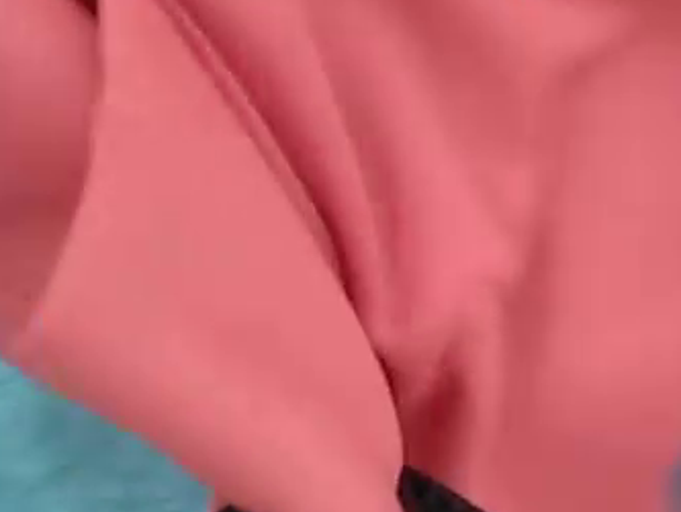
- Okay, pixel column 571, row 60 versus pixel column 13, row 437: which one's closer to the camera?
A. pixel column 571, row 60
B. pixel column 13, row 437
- A.
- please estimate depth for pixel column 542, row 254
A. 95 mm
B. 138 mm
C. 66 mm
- B.
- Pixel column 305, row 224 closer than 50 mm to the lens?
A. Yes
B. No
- B.
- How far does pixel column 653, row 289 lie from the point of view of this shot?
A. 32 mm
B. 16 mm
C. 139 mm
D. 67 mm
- C.
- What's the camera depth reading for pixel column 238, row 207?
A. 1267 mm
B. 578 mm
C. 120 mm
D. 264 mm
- C.
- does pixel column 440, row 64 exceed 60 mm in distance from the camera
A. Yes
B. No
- A.
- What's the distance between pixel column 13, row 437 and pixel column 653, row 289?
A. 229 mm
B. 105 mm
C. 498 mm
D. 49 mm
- B.
